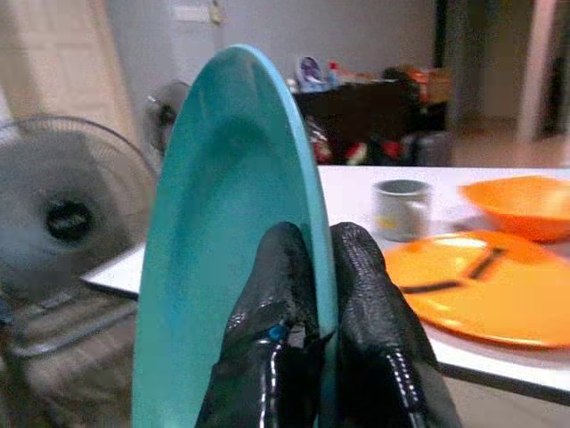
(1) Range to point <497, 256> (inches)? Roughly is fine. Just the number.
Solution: 19
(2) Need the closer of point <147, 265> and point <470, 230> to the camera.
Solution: point <147, 265>
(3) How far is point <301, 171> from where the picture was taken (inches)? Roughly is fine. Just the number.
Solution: 3
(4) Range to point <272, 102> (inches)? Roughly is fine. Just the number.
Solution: 4
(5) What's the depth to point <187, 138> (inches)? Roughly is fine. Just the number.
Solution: 7
